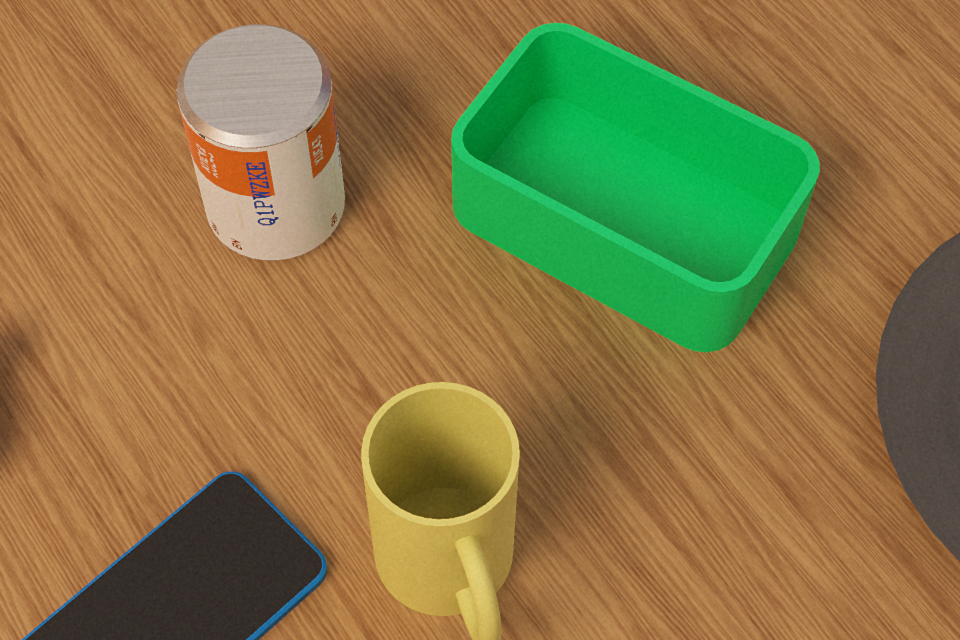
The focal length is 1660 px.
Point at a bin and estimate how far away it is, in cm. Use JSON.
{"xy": [631, 182], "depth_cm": 89.3}
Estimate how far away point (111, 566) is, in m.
0.778
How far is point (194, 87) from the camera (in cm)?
78.9
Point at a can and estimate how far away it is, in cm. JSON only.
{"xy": [263, 140], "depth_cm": 77.7}
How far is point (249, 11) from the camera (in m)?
0.953
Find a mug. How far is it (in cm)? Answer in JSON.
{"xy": [443, 477], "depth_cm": 79.3}
